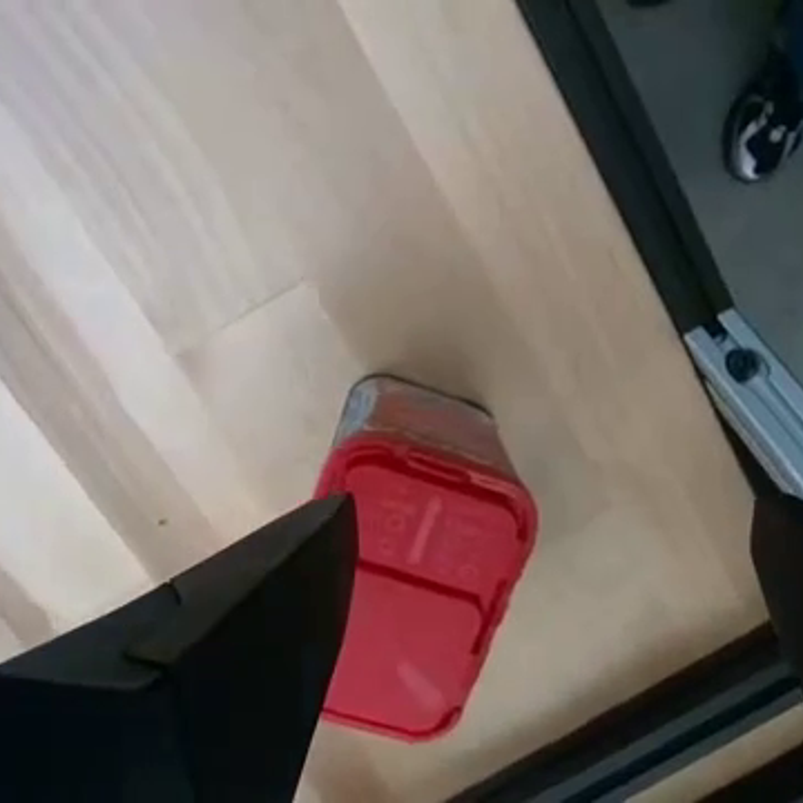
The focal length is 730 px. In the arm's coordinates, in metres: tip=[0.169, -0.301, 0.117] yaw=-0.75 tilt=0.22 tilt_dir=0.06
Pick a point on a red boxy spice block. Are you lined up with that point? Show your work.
Red boxy spice block: at (418, 460)
Going straight down, the gripper lands at: (494, 449)
Error right in the image ≈ -0.018 m
Error up in the image ≈ 0.001 m
Image right, in the arm's axes = (cos(yaw), sin(yaw)) = (cos(-0.75), sin(-0.75)) = (0.732, -0.682)
Image up, in the arm's axes = (-sin(yaw), cos(yaw)) = (0.682, 0.732)
Move = error right × image right + error up × image up = -0.018 × (0.732, -0.682) + 0.001 × (0.682, 0.732) = (-0.012, 0.013) m
New position = tip + move = (0.169, -0.301) + (-0.012, 0.013) = (0.157, -0.288) m
Length of the move = √((-0.012)² + 0.013²) = 0.018 m
Lined up (within 0.02 m)? 0.018 < 0.02, so yes
